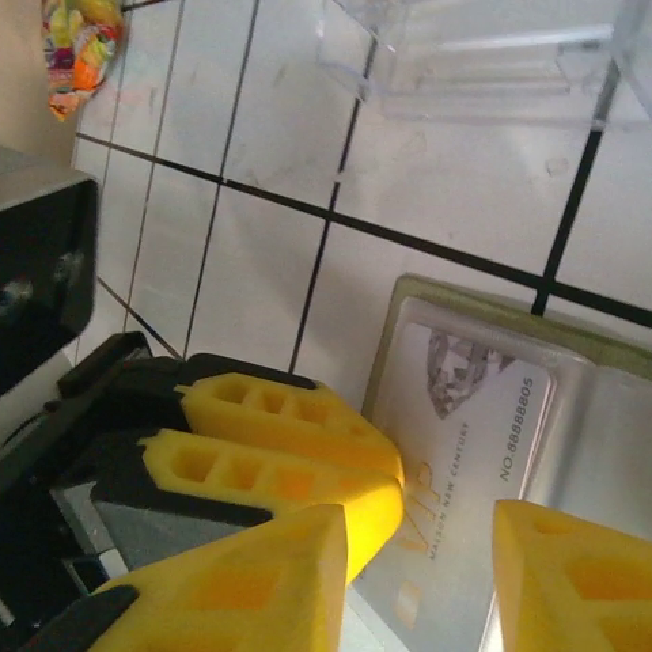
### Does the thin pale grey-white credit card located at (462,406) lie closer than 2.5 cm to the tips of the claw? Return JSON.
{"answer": false}

